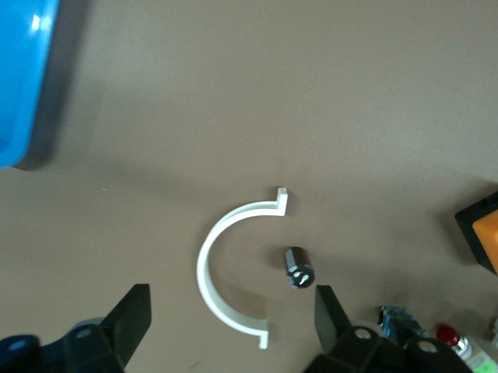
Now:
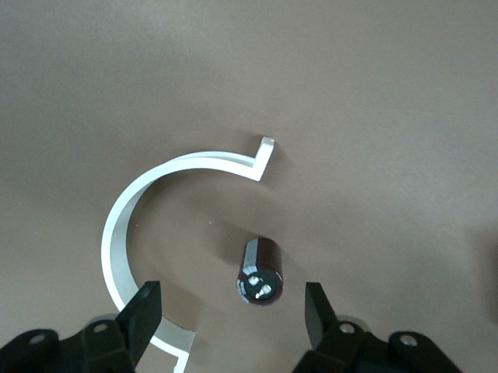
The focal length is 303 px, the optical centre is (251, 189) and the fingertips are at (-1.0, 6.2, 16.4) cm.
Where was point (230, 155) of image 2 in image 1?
[261, 203]
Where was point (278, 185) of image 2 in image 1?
[295, 213]
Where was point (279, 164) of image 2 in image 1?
[292, 200]
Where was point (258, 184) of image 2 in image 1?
[283, 216]
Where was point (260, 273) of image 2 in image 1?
[300, 269]
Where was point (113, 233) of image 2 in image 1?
[203, 272]
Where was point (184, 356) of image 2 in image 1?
[264, 334]
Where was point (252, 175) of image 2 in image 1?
[278, 213]
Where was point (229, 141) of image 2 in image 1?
[258, 194]
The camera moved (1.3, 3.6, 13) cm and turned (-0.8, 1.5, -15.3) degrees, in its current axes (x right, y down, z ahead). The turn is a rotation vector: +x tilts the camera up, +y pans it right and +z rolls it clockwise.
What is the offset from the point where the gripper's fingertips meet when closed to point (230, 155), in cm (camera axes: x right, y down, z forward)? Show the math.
Match in image 1: (261, 203)
Lens distortion: small
Without the rotation = (261, 203) rotated by (0.8, -1.5, 15.3) degrees = (250, 200)
Disparity in y = 200 - 155 = 45 px
Pixels from centre = 200 - 189 = 11 px
Depth = (focal length * move down - pixels from centre * move ahead) / disparity = (303 * 3.6 - 11 * 13) / 45 = (1090.8 - 143) / 45 = 947.8 / 45 = 21.1 cm
Right of the camera = (x - centre x) * depth / focal length = (230 - 251) * 21.1 / 303 = -1.5 cm
Down from the camera = (y - centre y) * depth / focal length = (155 - 189) * 21.1 / 303 = -2.4 cm
From the fingertips = (right, down, depth) - fingertips = (-1.5, -2.4, 21.1) - (-1.0, 6.2, 16.4) = (-0.5, -8.6, 4.7) cm
Between the fingers? no
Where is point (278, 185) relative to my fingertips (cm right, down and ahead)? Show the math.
Match in image 1: (295, 213)
Lens distortion: small
Without the rotation = (295, 213) rotated by (0.8, -1.5, 15.3) degrees = (280, 218)
Disparity in y = 218 - 185 = 33 px
Pixels from centre = 218 - 189 = 29 px
Depth = (focal length * move down - pixels from centre * move ahead) / disparity = (303 * 3.6 - 29 * 13) / 33 = (1090.8 - 377) / 33 = 713.8 / 33 = 21.6 cm
Right of the camera = (x - centre x) * depth / focal length = (278 - 251) * 21.6 / 303 = 1.9 cm
Down from the camera = (y - centre y) * depth / focal length = (185 - 189) * 21.6 / 303 = -0.3 cm
From the fingertips = (right, down, depth) - fingertips = (1.9, -0.3, 21.6) - (-1.0, 6.2, 16.4) = (2.9, -6.5, 5.2) cm
Between the fingers? no
